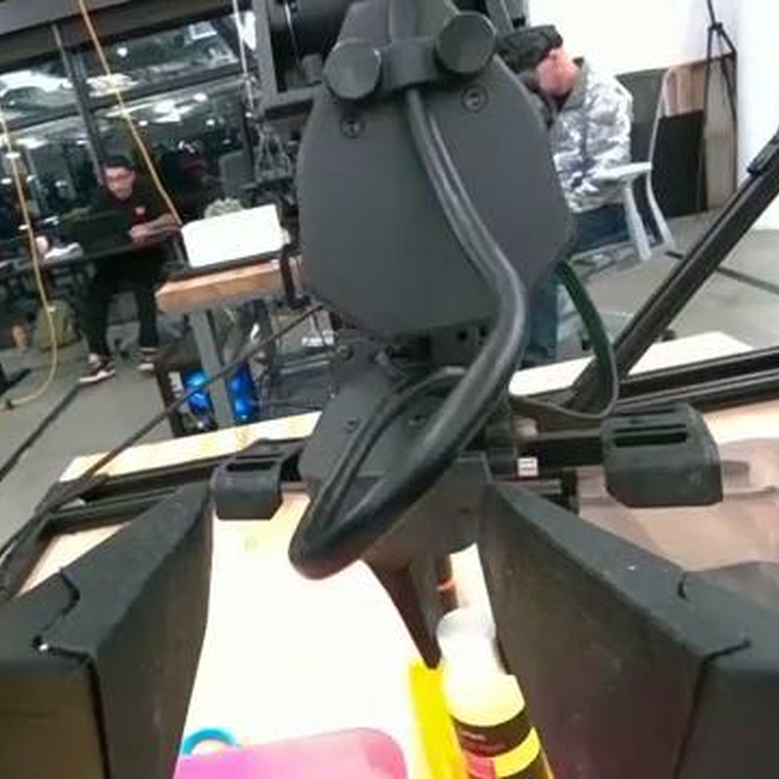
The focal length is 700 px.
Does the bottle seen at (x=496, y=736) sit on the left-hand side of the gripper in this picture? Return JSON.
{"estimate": false}
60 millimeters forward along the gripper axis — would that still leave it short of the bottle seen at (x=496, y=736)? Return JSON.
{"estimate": true}
